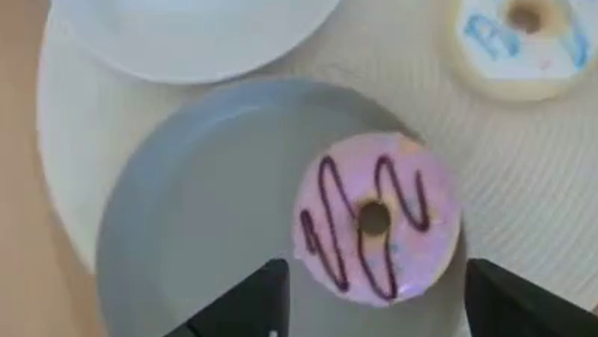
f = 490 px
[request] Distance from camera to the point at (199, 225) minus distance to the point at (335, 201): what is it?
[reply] Around 3.2 inches, I think.
